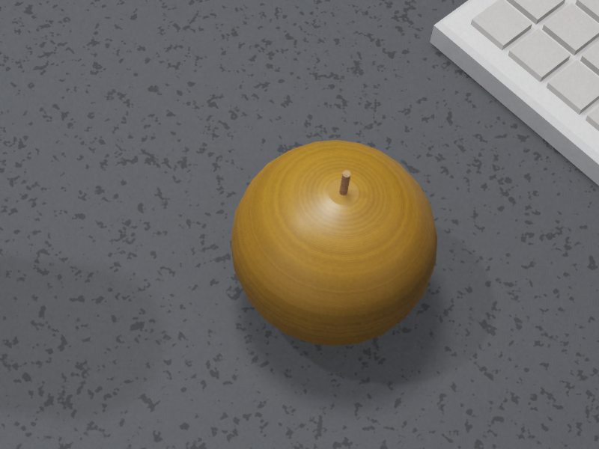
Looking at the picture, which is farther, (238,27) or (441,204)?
(238,27)

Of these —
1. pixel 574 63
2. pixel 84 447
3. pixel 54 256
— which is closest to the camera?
pixel 84 447

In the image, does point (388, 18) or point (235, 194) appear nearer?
point (235, 194)

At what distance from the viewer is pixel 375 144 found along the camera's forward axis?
51.7 centimetres

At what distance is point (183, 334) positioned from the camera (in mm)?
472

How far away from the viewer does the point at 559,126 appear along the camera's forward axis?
1.678 ft

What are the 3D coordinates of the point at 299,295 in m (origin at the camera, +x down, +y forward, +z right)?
(0.021, 0.432, 0.000)

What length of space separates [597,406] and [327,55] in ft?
0.543

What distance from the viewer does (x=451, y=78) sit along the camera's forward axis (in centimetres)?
53.5

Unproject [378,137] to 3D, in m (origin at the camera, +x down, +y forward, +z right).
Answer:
(-0.032, 0.519, 0.029)

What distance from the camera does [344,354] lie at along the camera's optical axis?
0.473 m

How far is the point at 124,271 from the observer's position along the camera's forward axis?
483 millimetres

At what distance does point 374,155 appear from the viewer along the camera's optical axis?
0.447 m

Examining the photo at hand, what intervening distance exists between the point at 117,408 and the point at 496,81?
184mm

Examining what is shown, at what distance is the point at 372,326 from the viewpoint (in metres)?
0.442

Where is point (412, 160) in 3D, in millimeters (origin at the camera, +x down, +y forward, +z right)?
(-23, 515, 41)

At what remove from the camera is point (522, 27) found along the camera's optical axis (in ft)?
1.735

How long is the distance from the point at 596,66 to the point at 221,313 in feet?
0.546

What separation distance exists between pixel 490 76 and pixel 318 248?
13.2 cm

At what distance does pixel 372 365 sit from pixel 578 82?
0.133 meters

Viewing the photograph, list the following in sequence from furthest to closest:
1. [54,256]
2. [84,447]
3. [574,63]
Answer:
[574,63]
[54,256]
[84,447]

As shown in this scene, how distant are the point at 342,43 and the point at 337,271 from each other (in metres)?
0.140

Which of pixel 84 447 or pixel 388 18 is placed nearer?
pixel 84 447
